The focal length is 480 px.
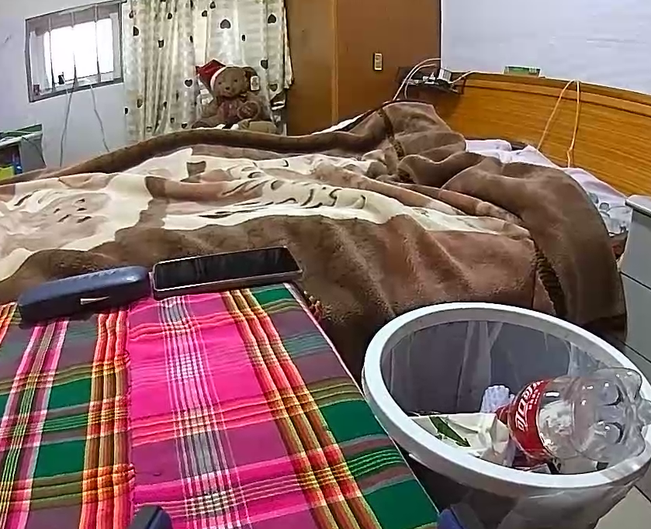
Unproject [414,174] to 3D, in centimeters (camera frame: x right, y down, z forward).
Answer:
(22.7, -23.8, 121.0)

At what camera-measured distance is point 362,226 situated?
81.3 centimetres

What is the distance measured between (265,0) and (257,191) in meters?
1.960

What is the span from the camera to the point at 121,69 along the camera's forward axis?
2417 mm

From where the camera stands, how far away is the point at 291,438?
0.894ft

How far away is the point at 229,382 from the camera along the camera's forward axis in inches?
12.92

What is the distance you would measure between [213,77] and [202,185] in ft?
5.528

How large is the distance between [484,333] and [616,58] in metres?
1.315

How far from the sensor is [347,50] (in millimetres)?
2005

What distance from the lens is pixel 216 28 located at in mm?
2473

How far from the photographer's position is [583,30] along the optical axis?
4.295 feet

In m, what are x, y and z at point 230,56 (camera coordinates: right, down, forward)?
(-0.515, -1.231, 2.543)

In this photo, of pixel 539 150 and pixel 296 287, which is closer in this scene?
pixel 296 287

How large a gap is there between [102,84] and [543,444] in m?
2.794

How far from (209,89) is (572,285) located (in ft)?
7.572

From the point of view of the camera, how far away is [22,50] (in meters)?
2.137

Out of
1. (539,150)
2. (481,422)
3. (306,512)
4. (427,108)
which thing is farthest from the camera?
(427,108)

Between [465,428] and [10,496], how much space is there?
322mm

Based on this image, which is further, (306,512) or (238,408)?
(238,408)

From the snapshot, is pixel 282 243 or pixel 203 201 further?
pixel 203 201

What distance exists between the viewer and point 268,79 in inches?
102.32

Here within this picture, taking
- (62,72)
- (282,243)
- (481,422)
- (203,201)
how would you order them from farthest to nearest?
(62,72)
(203,201)
(282,243)
(481,422)

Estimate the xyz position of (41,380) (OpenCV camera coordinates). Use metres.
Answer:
(-0.231, 0.082, 0.331)
